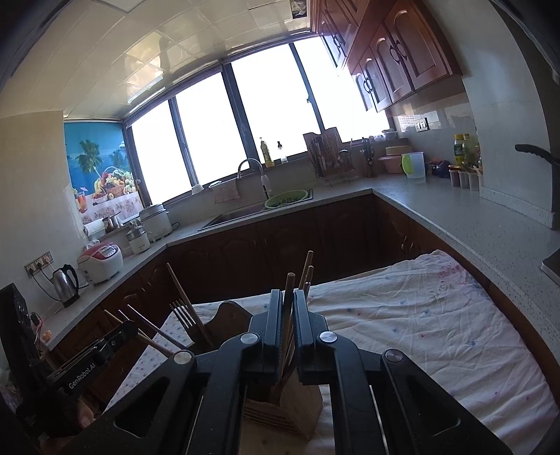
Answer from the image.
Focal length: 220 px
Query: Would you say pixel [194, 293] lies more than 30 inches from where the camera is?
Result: Yes
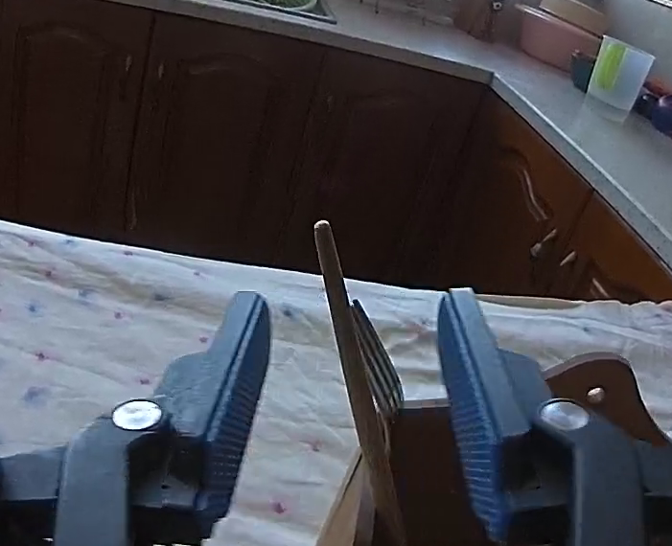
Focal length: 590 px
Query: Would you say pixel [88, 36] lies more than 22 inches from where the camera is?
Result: Yes
